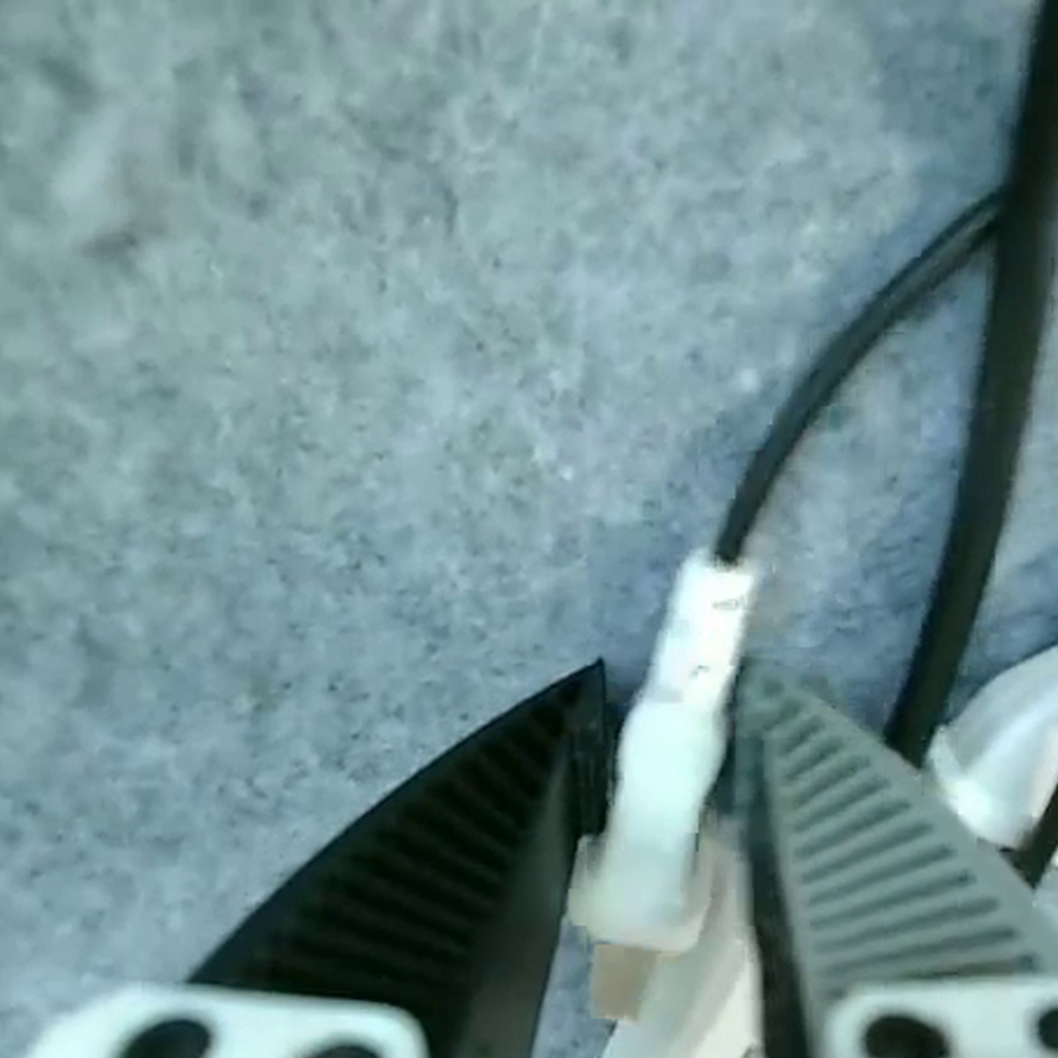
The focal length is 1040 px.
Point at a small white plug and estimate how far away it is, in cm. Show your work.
Location: (643, 880)
Endpoints: (630, 946), (701, 553)
Size in pixels = √((701 - 630)² + (946 - 553)²) = 399 px
Real size ≈ 4.4 cm
Distance from the camera = focal length · real size / size in pixels = 1040 · 4.4 / 399 = 11.5 cm
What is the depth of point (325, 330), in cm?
9.9
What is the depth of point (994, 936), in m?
0.084
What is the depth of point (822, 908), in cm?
8.8
